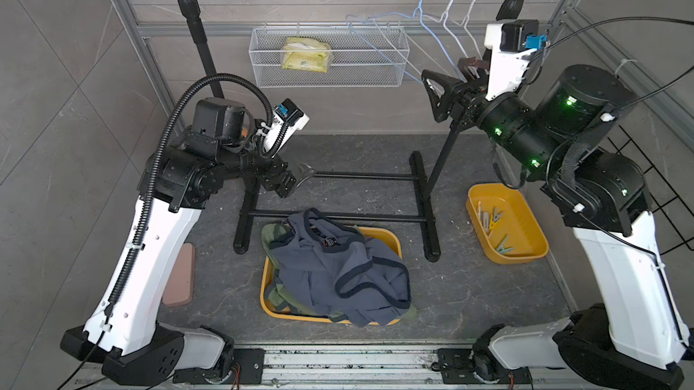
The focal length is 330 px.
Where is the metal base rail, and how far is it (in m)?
(357, 379), 0.743 m
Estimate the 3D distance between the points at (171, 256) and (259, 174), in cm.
18.6
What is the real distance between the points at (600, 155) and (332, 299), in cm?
54.4
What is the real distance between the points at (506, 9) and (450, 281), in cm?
67.3
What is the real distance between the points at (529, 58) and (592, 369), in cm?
89.0
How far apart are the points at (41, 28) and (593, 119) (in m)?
0.906
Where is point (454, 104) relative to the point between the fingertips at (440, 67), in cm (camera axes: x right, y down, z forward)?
-0.4, 6.8, -6.3
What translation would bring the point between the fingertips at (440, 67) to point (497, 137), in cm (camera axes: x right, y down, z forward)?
4.6, 11.4, -7.8
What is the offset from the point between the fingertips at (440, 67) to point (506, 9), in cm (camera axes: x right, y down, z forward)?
13.6, -11.7, 6.2
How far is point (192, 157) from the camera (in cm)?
41.3
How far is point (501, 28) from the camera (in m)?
0.377
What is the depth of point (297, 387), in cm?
73.0
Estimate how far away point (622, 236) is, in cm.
33.7
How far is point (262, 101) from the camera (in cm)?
48.2
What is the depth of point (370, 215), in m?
1.025
